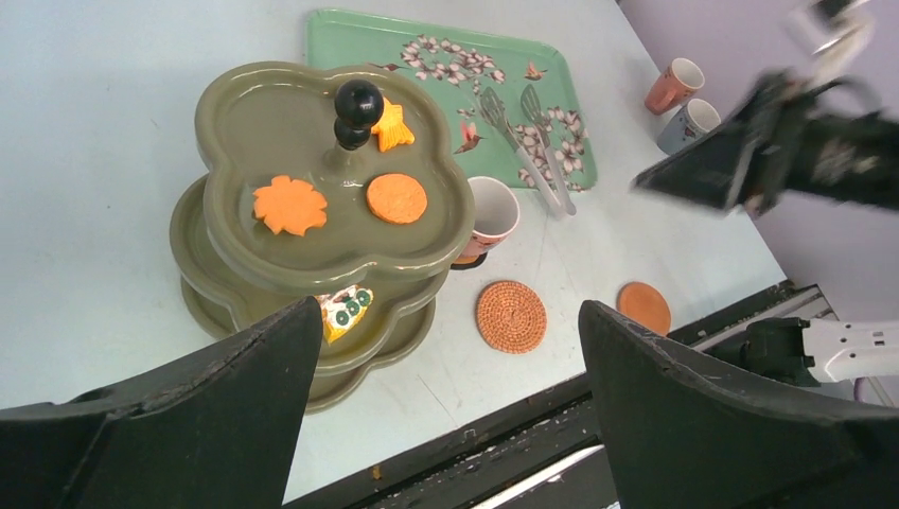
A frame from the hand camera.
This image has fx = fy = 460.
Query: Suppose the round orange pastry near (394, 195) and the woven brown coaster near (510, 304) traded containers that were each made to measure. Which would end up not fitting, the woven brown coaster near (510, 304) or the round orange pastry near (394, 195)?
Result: the woven brown coaster
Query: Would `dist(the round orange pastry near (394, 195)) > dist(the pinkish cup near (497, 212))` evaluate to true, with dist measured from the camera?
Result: no
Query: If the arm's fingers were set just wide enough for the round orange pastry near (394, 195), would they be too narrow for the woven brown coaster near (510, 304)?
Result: yes
